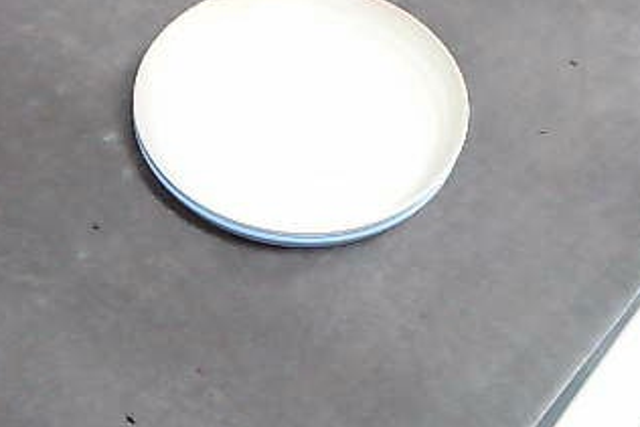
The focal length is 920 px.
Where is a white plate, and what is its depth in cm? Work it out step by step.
Location: (302, 112)
Edge pixels: (132, 114), (468, 114)
Apparent size = 468 − 132 = 336 px
Real size ≈ 20.5 cm
Depth = focal length × real size / apparent size = 920 × 20.5 / 336 = 56.1 cm
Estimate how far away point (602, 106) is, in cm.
61.6
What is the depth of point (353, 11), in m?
0.617
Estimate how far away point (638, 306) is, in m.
0.527
